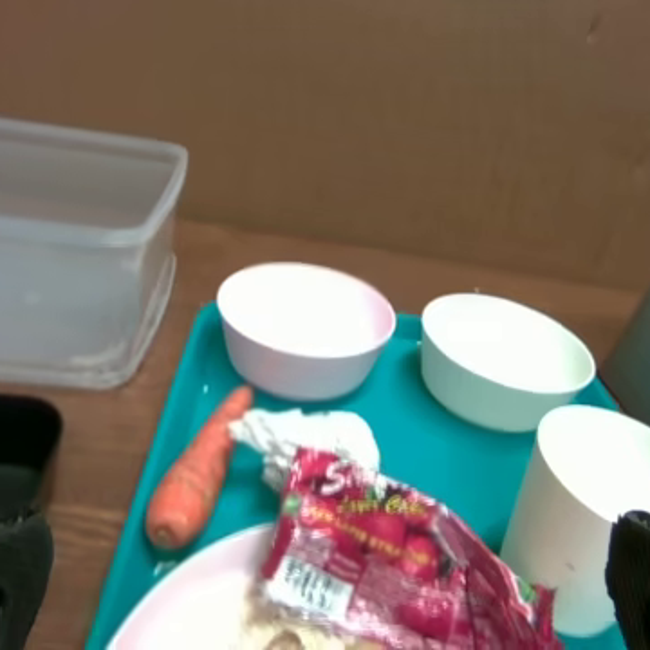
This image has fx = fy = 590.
The true width of the white bowl at <307, 318> is 11.0 cm.
The breadth of the carrot is about 2.4 cm.
Of the teal tray and the white bowl at <307, 318>, the more distant from the viewpoint is the white bowl.
The teal tray at <428, 441> and the carrot at <179, 511> are 17.1 cm apart.
